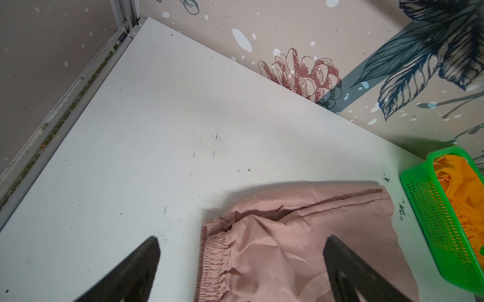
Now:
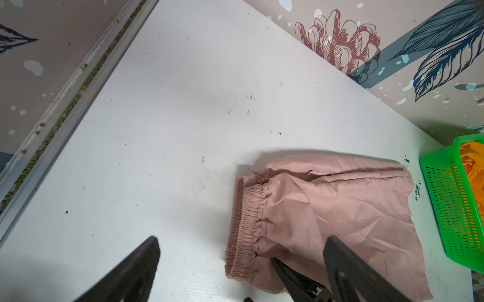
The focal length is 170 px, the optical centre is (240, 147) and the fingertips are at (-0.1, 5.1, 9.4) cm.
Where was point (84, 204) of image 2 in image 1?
[28, 279]
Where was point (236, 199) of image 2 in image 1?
[201, 249]
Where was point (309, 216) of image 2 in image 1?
[278, 261]
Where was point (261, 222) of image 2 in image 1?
[226, 274]
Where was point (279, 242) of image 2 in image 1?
[244, 296]
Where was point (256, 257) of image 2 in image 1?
out of view
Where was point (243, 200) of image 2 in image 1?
[205, 253]
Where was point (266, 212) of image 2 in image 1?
[232, 261]
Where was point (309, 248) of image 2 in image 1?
[278, 299]
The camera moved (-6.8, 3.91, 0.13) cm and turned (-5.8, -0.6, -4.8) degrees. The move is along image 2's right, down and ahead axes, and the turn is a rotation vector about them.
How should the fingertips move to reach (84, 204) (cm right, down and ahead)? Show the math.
Same point in image 1: (28, 279)
Lens distortion: small
With the camera's turn undone = (28, 279) rotated by (5.8, 0.6, 4.8) degrees = (37, 236)
Parallax in x = 37 - 84 = -47 px
Pixels from centre = 37 - 240 = -203 px
Depth = (focal length * move right - pixels from centre * move ahead) / parallax = (170 * (-6.8) - (-203) * 0.13) / (-47) = (-1156 - (-26.39)) / (-47) = -1129.61 / (-47) = 24.0 cm
Right of the camera ~ -22.0 cm
Down from the camera ~ 7.6 cm
Offset = (right, down, depth) - fingertips = (-22.0, 7.6, 24.0) - (-0.1, 5.1, 9.4) = (-21.9, 2.5, 14.6) cm
If I closed now, would that point be between the fingertips? no
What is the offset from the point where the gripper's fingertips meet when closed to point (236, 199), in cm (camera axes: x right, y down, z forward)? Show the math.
Same point in image 1: (201, 249)
Lens distortion: small
With the camera's turn undone = (201, 249) rotated by (5.8, 0.6, 4.8) degrees = (198, 223)
Parallax in x = 198 - 236 = -38 px
Pixels from centre = 198 - 240 = -42 px
Depth = (focal length * move right - pixels from centre * move ahead) / parallax = (170 * (-6.8) - (-42) * 0.13) / (-38) = (-1156 - (-5.46)) / (-38) = -1150.54 / (-38) = 30.3 cm
Right of the camera ~ -0.8 cm
Down from the camera ~ 8.8 cm
Offset = (right, down, depth) - fingertips = (-0.8, 8.8, 30.3) - (-0.1, 5.1, 9.4) = (-0.7, 3.7, 20.9) cm
If I closed now, would that point be between the fingertips? no
